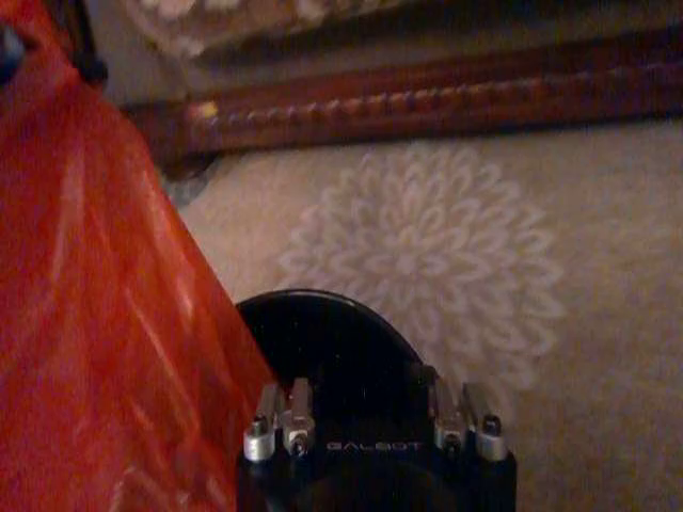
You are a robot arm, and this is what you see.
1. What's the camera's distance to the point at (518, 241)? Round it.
The range from the camera to the point at (518, 241) is 21 in.
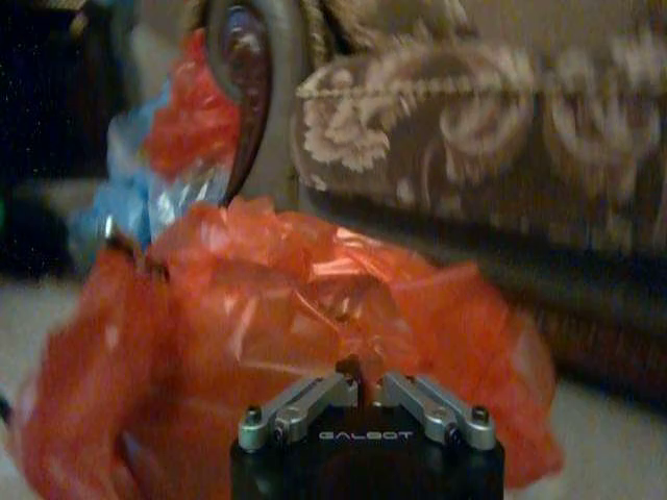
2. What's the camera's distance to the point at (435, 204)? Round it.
The range from the camera to the point at (435, 204) is 24 in.
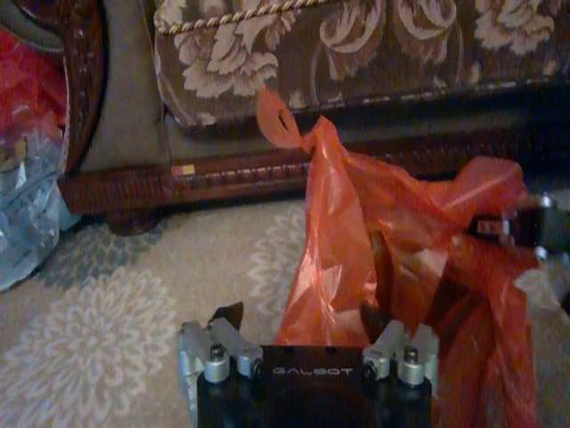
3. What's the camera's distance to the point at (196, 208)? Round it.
The range from the camera to the point at (196, 208) is 35 in.
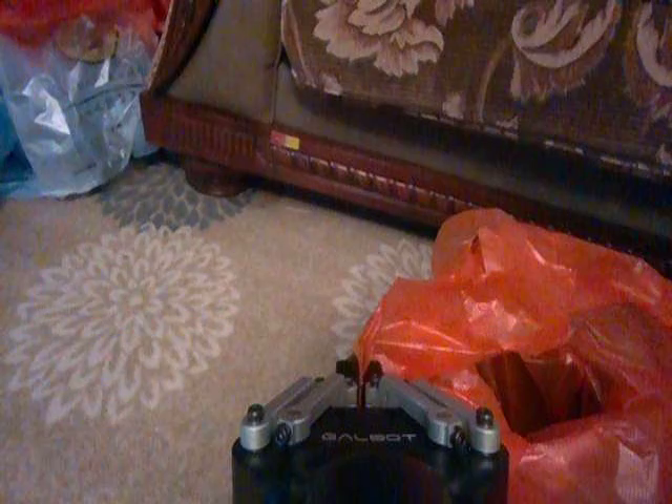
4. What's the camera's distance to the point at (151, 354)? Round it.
The range from the camera to the point at (151, 354) is 20 in.
